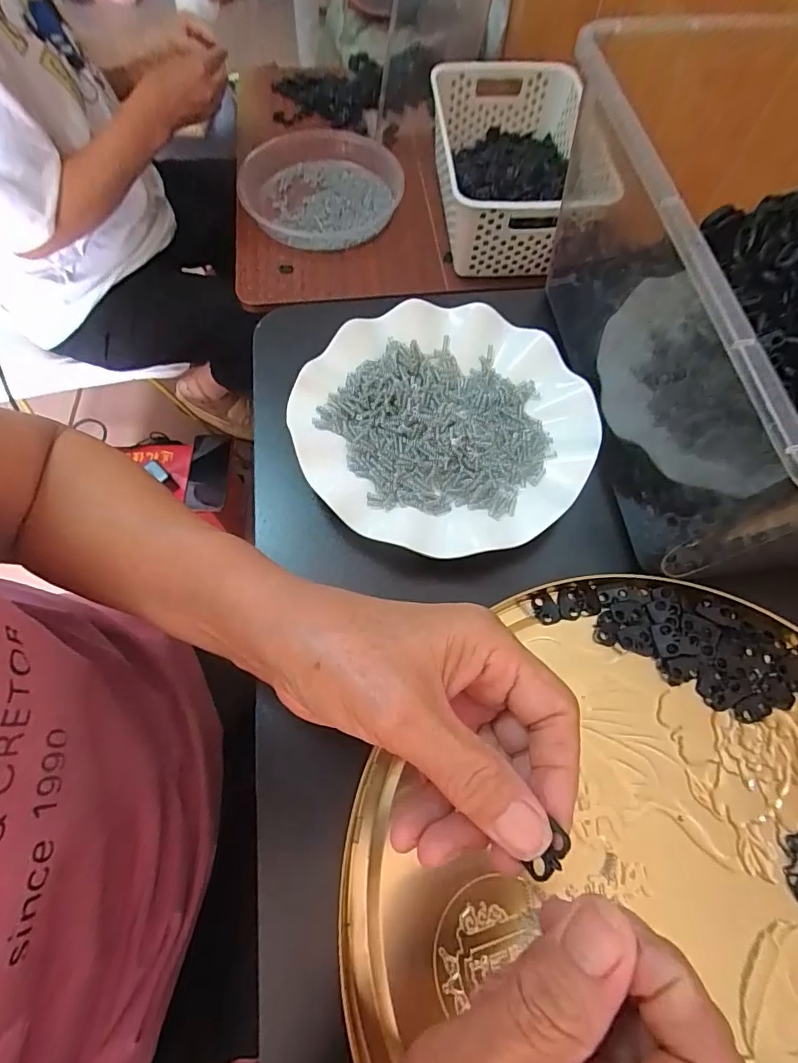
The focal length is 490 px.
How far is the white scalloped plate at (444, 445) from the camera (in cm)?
31.0
